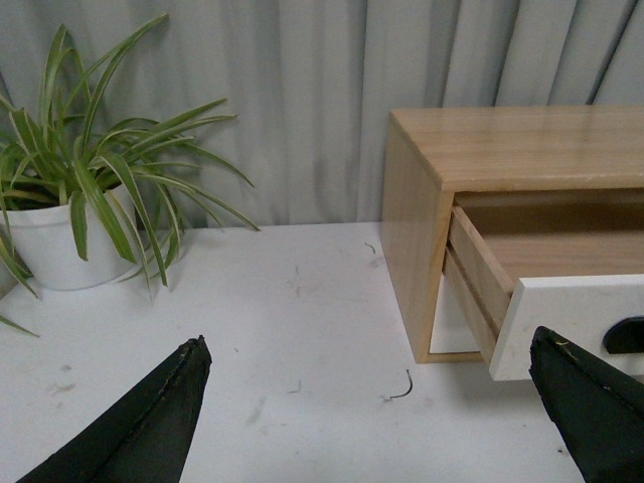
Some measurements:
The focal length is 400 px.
> From the camera, how far is pixel column 462, row 440? No need to be exact.
around 35 cm
> How far is pixel column 359, row 24 located from the white pot located at column 60, row 252? No need to be exact.
around 49 cm
> What is the depth value of the white pot located at column 60, row 252? No need to be exact.
around 50 cm
> How far off is pixel column 267, row 224 from pixel column 346, row 279? No need to be exact.
around 21 cm
